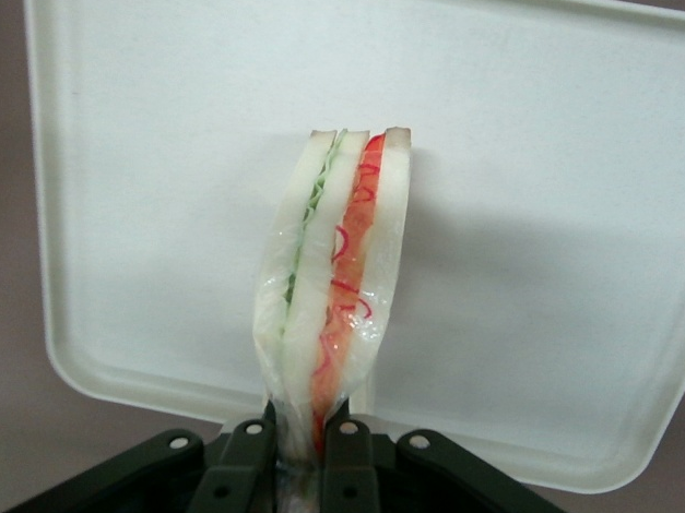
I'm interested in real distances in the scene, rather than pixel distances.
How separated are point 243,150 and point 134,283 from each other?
10.9 cm

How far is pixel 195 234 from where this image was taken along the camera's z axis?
247 millimetres

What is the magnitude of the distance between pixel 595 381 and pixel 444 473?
0.657 ft

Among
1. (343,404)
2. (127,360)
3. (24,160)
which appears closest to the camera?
(343,404)

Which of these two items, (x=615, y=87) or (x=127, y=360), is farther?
(x=127, y=360)

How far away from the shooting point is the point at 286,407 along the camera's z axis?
0.125 metres

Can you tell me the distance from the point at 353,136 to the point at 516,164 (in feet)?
0.303

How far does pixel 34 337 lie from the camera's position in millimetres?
282

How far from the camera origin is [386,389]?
0.265m

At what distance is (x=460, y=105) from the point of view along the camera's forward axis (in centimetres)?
21.2

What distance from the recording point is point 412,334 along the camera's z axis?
0.252m

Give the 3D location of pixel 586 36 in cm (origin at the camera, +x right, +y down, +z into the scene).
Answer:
(11.5, -10.4, 19.8)

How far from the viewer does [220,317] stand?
0.860 ft

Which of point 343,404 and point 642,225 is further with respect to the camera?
point 642,225

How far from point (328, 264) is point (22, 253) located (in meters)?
0.233

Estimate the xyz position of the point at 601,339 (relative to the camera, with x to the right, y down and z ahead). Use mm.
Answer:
(149, 48, 241)

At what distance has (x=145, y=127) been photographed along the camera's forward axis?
0.232 metres

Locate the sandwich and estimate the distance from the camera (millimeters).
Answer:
(334,279), 134 millimeters
